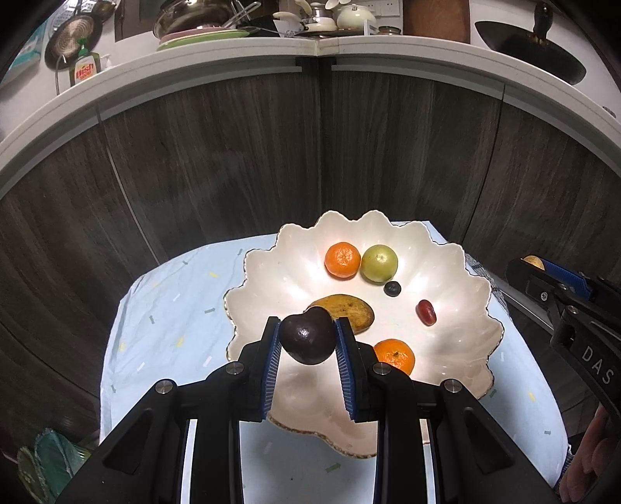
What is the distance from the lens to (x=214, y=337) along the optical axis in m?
0.263

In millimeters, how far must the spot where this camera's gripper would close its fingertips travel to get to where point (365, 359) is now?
52

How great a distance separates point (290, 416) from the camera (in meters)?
0.153

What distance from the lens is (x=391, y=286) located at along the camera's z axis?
29.0cm

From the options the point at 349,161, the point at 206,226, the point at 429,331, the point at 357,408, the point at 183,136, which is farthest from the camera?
the point at 349,161

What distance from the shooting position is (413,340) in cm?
24.6

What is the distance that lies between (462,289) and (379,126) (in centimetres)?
34.3

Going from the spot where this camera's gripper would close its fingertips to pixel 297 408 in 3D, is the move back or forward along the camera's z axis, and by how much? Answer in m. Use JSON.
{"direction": "forward", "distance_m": 0.045}

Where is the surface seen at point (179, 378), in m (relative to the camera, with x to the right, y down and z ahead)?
(-0.146, 0.132, 0.221)

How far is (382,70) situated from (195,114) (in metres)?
0.340

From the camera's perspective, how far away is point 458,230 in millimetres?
392

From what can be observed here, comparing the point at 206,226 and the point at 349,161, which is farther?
the point at 349,161

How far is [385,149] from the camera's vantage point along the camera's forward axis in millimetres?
422

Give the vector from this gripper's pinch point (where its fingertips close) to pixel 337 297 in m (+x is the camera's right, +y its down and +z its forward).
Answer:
(0.033, 0.002, 0.123)

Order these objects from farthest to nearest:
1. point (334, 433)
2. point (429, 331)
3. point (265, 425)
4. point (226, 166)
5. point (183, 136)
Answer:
point (226, 166)
point (183, 136)
point (429, 331)
point (265, 425)
point (334, 433)

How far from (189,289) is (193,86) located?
0.327m

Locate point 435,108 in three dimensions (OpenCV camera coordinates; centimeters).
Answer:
(21.5, -26.0, 29.5)

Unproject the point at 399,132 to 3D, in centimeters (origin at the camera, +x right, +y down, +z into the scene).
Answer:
(17.4, -24.6, 37.6)

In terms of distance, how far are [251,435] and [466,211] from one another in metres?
0.468

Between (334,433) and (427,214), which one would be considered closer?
(334,433)

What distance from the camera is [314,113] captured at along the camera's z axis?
18.77 inches

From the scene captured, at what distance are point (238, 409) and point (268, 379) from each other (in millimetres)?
17

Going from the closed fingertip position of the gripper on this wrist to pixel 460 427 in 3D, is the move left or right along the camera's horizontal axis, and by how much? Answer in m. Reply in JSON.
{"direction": "right", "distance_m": 0.042}

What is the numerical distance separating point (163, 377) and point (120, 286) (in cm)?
24.9

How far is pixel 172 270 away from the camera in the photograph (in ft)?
1.126

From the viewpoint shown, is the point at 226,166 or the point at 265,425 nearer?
the point at 265,425

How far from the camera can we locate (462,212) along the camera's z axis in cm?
36.7
